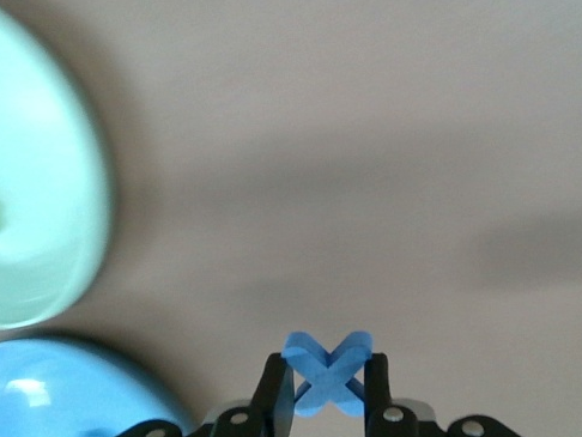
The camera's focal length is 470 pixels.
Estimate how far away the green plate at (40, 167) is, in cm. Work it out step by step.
Physical size ≈ 16.0 cm
Edge pixels: (42, 46), (42, 320)
Size in pixels = 320 - 46 = 274 px
Distance = focal length · physical size / size in pixels = 470 · 16.0 / 274 = 27.4 cm
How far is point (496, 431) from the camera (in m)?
0.107
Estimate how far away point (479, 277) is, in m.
0.237
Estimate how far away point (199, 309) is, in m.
0.276
